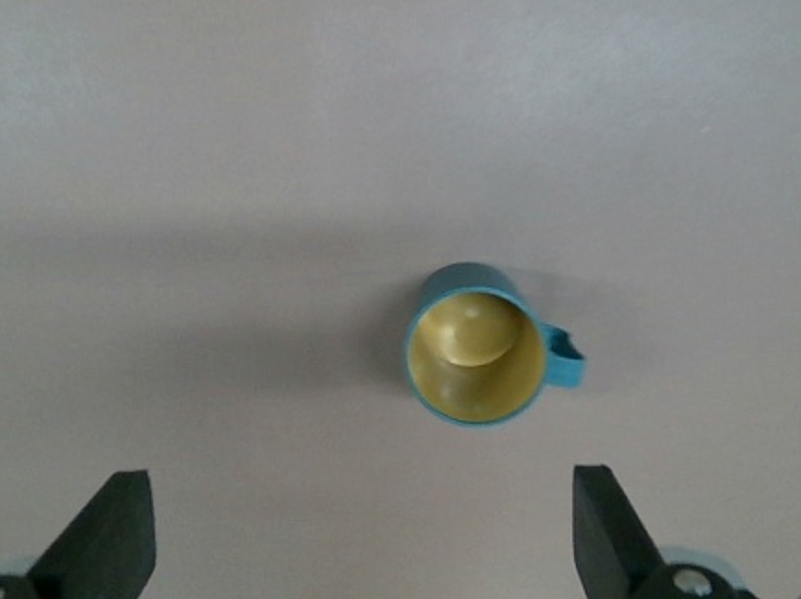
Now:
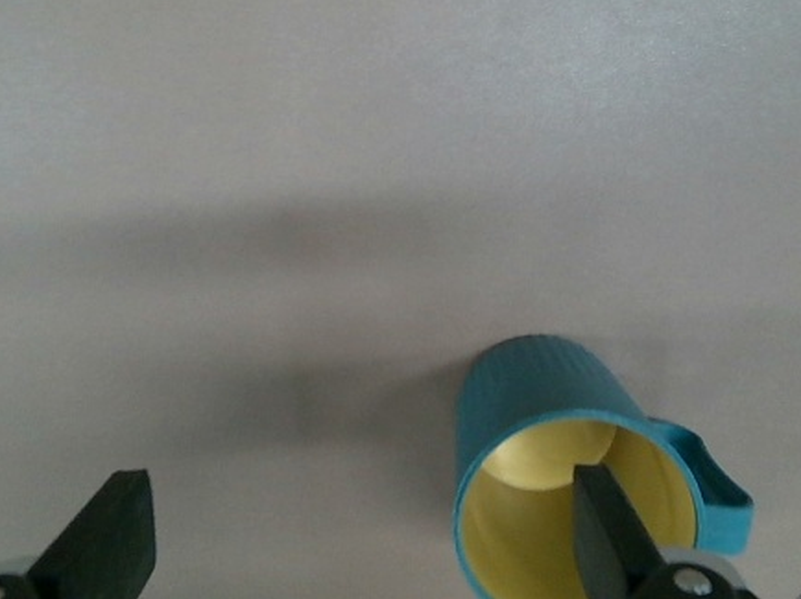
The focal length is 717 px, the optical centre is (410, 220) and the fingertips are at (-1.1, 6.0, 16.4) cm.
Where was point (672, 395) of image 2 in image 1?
[558, 310]
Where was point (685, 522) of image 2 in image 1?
[540, 362]
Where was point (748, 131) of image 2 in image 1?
[618, 141]
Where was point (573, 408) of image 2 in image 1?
[479, 288]
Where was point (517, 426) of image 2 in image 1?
[444, 295]
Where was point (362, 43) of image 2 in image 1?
[372, 64]
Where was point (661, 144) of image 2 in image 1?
[562, 144]
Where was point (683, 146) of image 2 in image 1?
[576, 147]
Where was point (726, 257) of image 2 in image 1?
[600, 220]
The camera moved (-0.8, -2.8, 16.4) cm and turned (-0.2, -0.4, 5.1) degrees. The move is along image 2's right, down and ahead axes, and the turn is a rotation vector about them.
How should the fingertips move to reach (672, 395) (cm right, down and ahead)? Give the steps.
In image 1: (558, 310)
Lens distortion: small
Corrected for the turn = (558, 310) rotated by (0.2, 0.4, -5.1) degrees = (570, 294)
Parallax in x = 570 - 672 = -102 px
Pixels from centre = 570 - 410 = 160 px
Depth = (focal length * move right - pixels from centre * move ahead) / parallax = (717 * (-0.8) - 160 * 16.4) / (-102) = (-573.6 - 2624) / (-102) = -3197.6 / (-102) = 31.3 cm
Right of the camera = (x - centre x) * depth / focal length = (672 - 410) * 31.3 / 717 = 11.4 cm
Down from the camera = (y - centre y) * depth / focal length = (395 - 220) * 31.3 / 717 = 7.6 cm
From the fingertips = (right, down, depth) - fingertips = (11.4, 7.6, 31.3) - (-1.1, 6.0, 16.4) = (12.5, 1.6, 14.9) cm
Between the fingers? no
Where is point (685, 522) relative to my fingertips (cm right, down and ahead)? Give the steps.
In image 1: (540, 362)
Lens distortion: small
Corrected for the turn = (540, 362) rotated by (0.2, 0.4, -5.1) degrees = (557, 347)
Parallax in y = 347 - 522 = -175 px
Pixels from centre = 347 - 220 = 127 px
Depth = (focal length * move down - pixels from centre * move ahead) / parallax = (717 * (-2.8) - 127 * 16.4) / (-175) = (-2007.6 - 2082.8) / (-175) = -4090.4 / (-175) = 23.4 cm
Right of the camera: about 9.1 cm
Down from the camera: about 10.0 cm
From the fingertips = (right, down, depth) - fingertips = (9.1, 10.0, 23.4) - (-1.1, 6.0, 16.4) = (10.2, 4.0, 7.0) cm
Between the fingers? no
